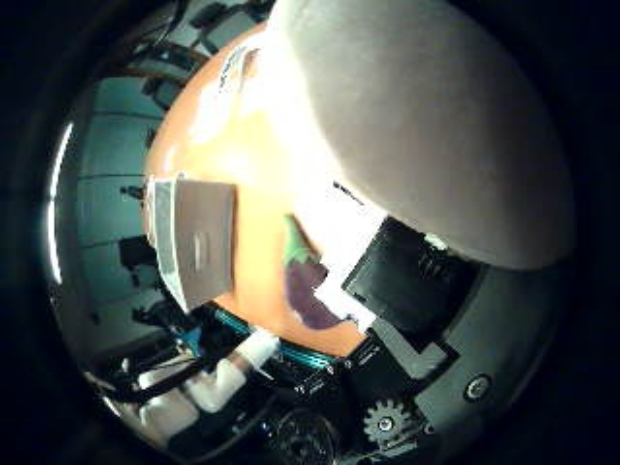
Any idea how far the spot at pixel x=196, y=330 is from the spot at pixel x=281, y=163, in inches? 35.9 in
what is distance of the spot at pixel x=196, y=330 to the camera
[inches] 21.6 in
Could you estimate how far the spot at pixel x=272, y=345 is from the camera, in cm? 38.0 cm
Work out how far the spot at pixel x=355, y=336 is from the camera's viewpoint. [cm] 25.8 cm
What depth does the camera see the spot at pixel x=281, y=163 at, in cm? 27.9 cm
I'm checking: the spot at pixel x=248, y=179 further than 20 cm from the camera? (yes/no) Yes
